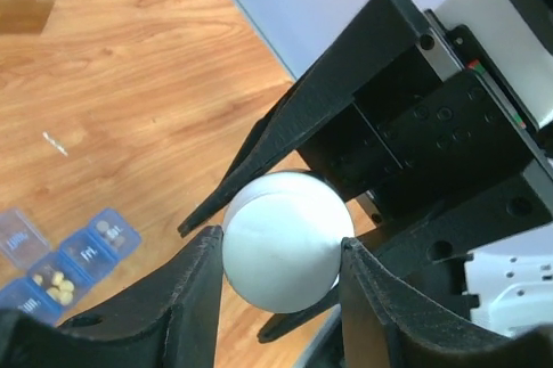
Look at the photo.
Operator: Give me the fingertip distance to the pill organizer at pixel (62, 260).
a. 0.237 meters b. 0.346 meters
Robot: a. 0.237 meters
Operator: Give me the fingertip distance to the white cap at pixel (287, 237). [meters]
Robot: 0.008 meters
